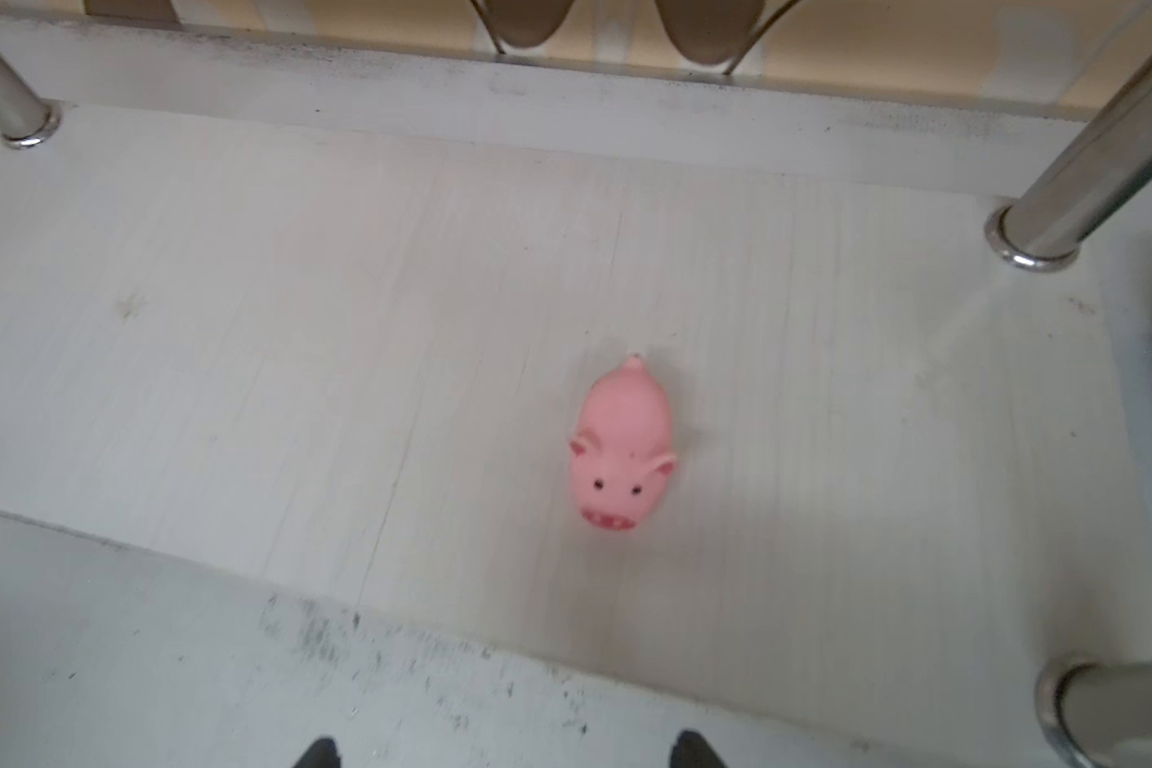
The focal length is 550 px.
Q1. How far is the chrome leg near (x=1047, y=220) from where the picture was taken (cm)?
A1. 19.3 centimeters

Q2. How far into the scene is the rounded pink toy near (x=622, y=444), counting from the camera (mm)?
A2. 166 millimeters

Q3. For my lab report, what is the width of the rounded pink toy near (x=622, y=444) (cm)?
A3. 3.1 centimeters

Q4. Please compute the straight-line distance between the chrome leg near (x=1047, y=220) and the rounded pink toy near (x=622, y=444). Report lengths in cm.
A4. 17.4 centimeters

